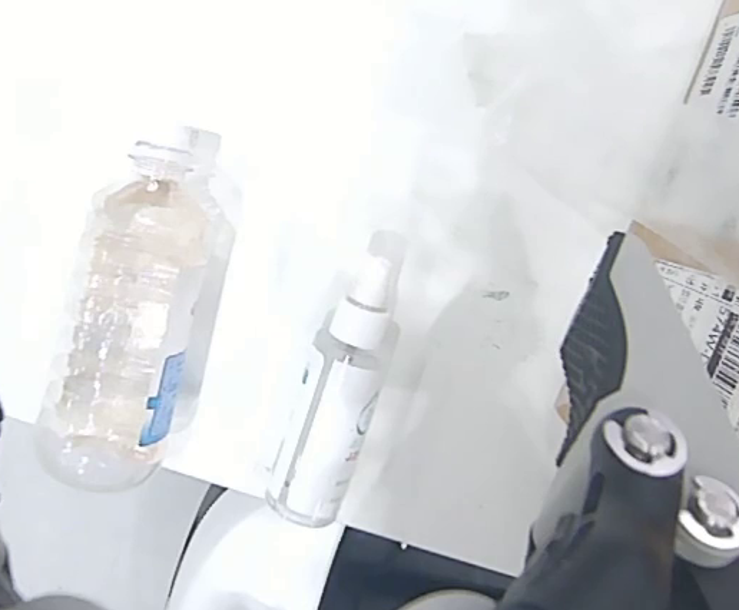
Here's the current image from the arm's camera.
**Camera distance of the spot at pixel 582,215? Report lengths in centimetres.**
approx. 36.2 centimeters

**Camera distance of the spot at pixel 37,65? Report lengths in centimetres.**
approx. 32.8 centimeters

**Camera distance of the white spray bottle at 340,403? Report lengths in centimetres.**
approx. 34.4 centimeters

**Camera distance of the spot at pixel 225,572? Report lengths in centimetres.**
approx. 72.6 centimeters

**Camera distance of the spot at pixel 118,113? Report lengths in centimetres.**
approx. 33.7 centimeters

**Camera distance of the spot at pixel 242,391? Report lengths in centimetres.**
approx. 38.1 centimeters

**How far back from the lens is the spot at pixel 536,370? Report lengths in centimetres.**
approx. 38.3 centimeters

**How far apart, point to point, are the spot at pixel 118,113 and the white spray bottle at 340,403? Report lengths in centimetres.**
approx. 18.7 centimeters

